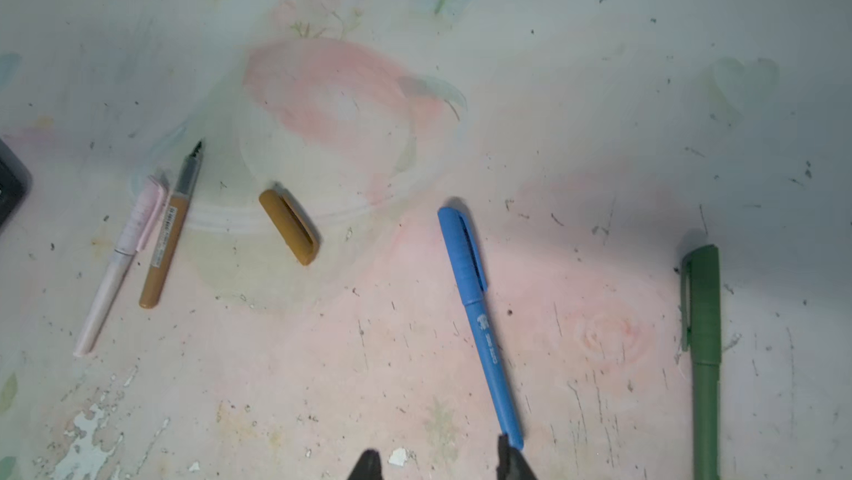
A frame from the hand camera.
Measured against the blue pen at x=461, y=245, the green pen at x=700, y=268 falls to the right in the image.
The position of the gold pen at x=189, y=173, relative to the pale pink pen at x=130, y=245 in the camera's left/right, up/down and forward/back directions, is 4.3 centimetres to the right, 5.1 centimetres up and 0.3 centimetres forward.
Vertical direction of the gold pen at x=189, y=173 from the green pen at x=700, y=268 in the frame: up
